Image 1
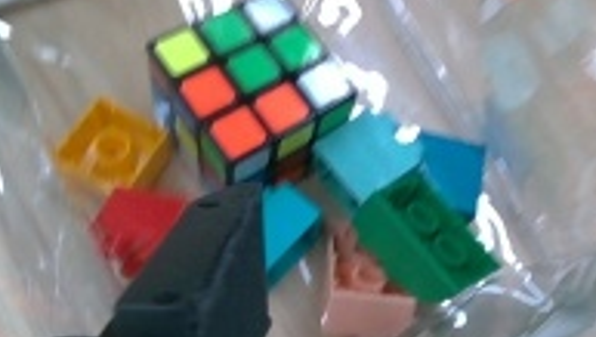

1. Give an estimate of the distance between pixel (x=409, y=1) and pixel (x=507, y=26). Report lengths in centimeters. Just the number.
5.3
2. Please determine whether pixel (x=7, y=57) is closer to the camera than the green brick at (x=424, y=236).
No
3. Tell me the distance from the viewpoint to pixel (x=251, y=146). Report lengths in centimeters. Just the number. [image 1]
23.2
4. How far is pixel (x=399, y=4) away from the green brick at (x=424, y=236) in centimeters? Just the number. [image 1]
14.2
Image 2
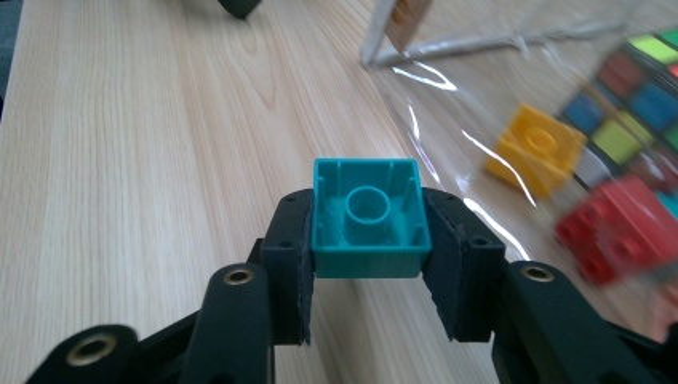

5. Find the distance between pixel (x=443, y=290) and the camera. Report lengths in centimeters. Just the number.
7.8
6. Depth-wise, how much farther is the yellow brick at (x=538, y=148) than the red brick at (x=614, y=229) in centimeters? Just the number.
2.5
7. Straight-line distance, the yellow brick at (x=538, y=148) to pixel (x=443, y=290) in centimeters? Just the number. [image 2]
10.6
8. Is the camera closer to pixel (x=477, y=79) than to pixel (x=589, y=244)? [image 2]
No
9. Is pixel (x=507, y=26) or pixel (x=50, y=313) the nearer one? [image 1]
pixel (x=50, y=313)
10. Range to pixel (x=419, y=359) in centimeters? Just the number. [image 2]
12.1
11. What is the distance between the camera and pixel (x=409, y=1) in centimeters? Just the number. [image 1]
33.6
